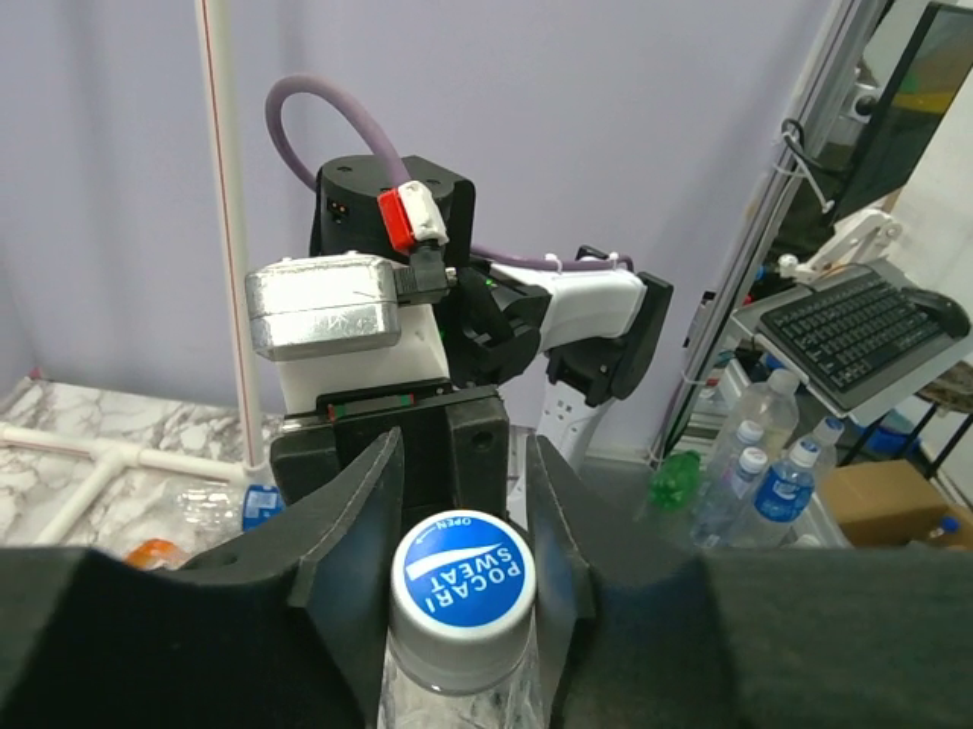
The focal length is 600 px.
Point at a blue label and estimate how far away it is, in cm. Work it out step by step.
Location: (464, 562)
Edge pixels: (405, 571), (523, 571)
Size in pixels = 523 - 405 = 118 px
True size ≈ 2.4 cm
Distance from the camera = focal length · true size / size in pixels = 600 · 2.4 / 118 = 12.2 cm
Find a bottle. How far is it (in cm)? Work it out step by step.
Location: (768, 515)
Edge pixels: (759, 485), (800, 514)
Size in pixels = √((800 - 759)² + (514 - 485)²) = 50 px
True size ≈ 6.8 cm
Distance from the camera = focal length · true size / size in pixels = 600 · 6.8 / 50 = 81.6 cm
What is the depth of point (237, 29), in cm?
67.0
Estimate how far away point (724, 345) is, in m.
0.937
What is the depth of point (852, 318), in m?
0.767
